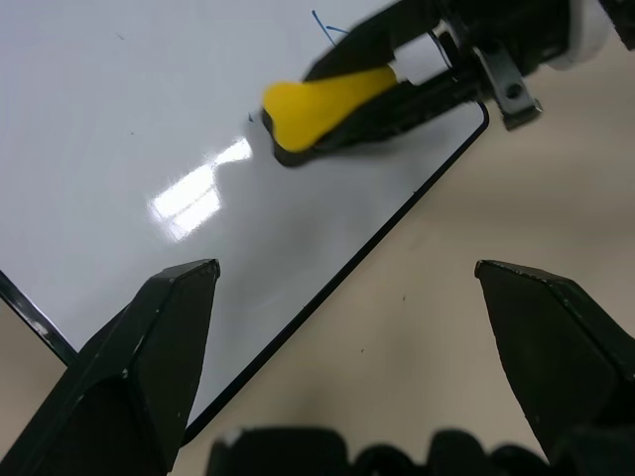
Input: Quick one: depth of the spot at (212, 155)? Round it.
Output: 17 cm
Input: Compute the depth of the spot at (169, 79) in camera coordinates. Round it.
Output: 17 cm
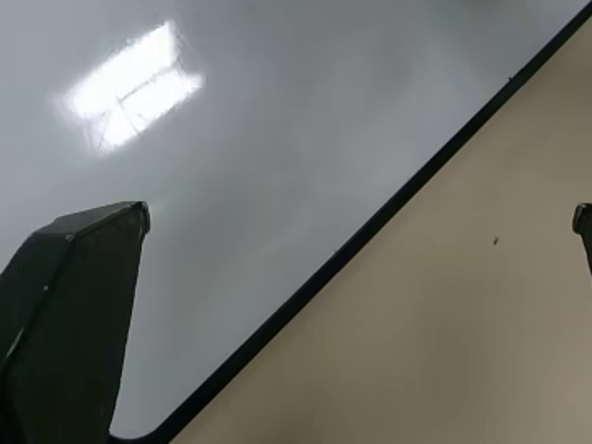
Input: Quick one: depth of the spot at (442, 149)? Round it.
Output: 20 cm
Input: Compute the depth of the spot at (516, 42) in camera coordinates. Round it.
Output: 22 cm
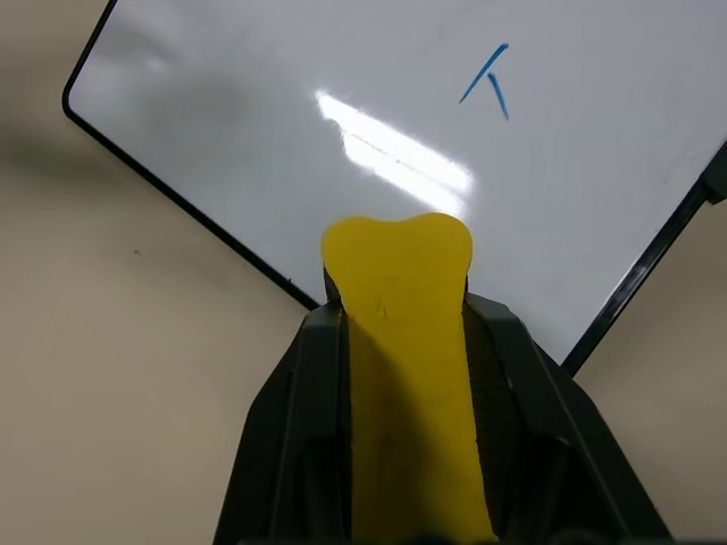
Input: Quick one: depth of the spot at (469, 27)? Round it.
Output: 14 cm
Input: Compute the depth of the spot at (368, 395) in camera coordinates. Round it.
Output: 8 cm
